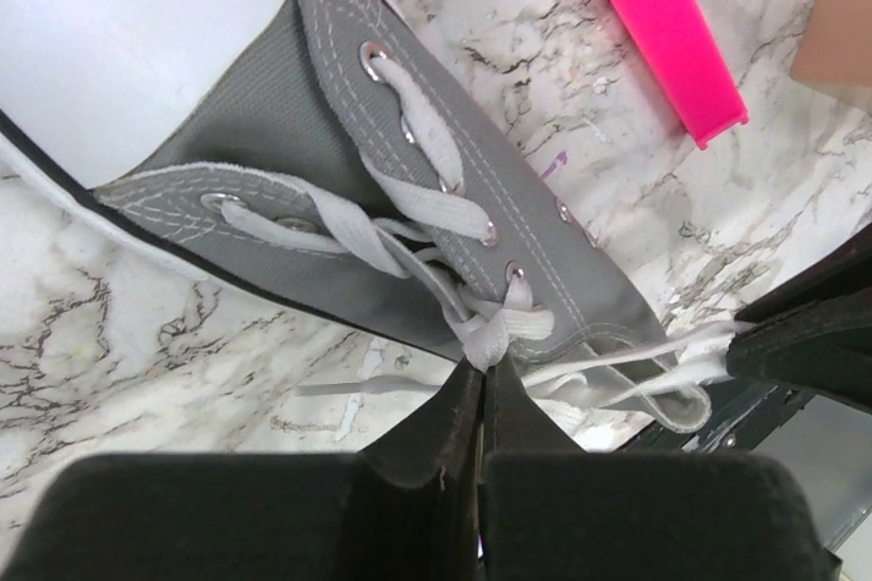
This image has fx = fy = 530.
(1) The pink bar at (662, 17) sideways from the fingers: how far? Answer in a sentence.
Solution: The off-center distance of the pink bar at (662, 17) from the gripper centerline is 6.3 centimetres right.
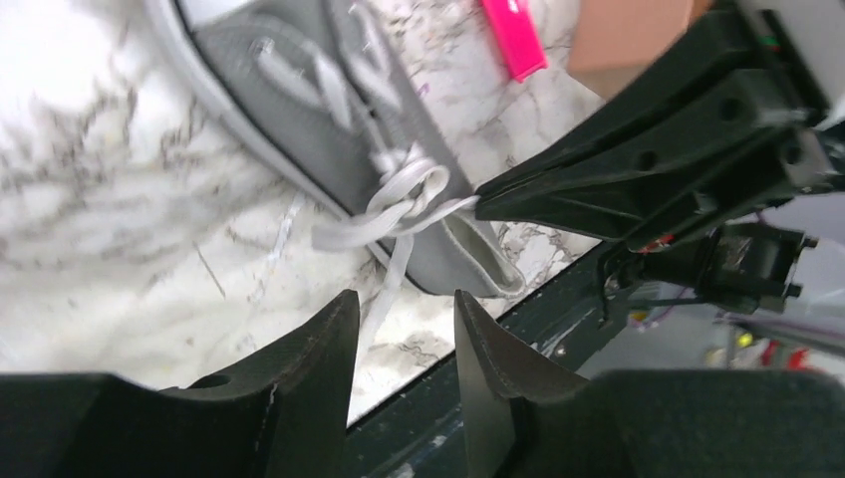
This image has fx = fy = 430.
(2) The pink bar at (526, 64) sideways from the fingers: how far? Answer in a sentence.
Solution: The off-center distance of the pink bar at (526, 64) from the gripper centerline is 8.0 centimetres right.
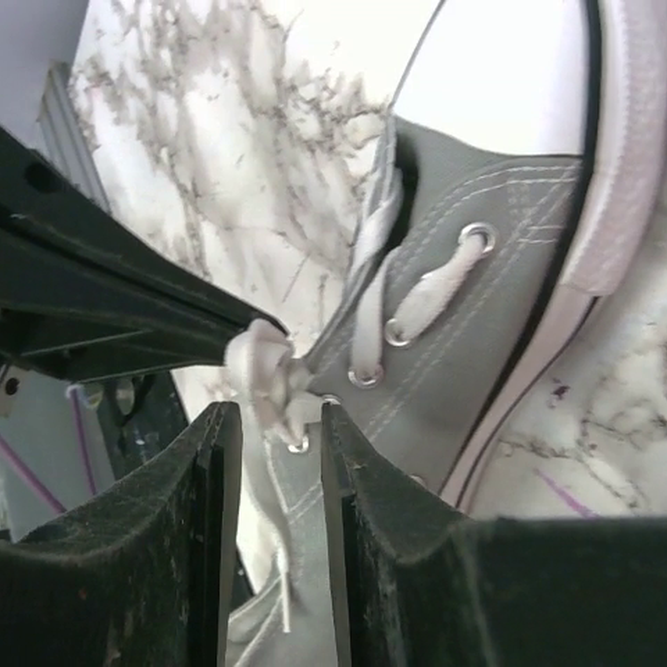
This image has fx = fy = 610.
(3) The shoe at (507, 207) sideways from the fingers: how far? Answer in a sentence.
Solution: The off-center distance of the shoe at (507, 207) from the gripper centerline is 5.7 centimetres right.
